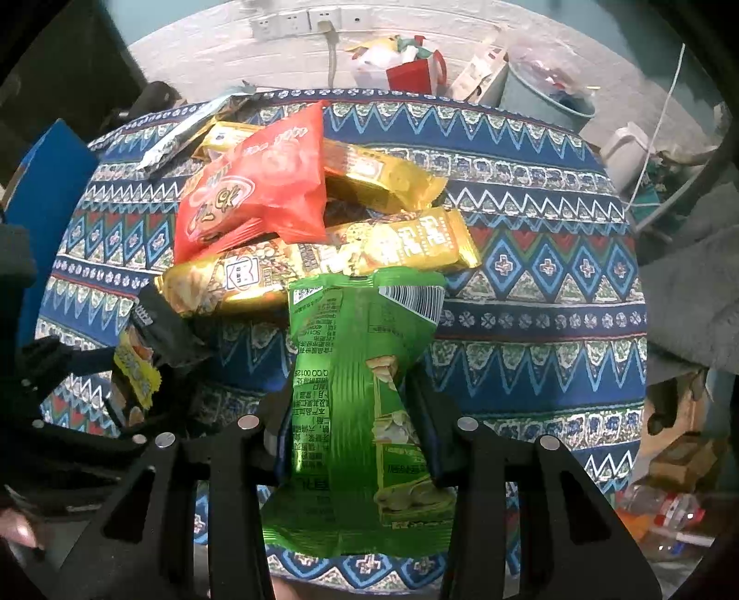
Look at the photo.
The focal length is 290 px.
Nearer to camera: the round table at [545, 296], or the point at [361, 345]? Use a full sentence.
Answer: Of the two, the round table at [545, 296] and the point at [361, 345], the one nearest the camera is the point at [361, 345].
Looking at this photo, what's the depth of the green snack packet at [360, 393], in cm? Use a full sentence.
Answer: The picture puts the green snack packet at [360, 393] at a depth of 8.3 centimetres.
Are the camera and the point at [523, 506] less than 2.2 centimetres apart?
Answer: No.
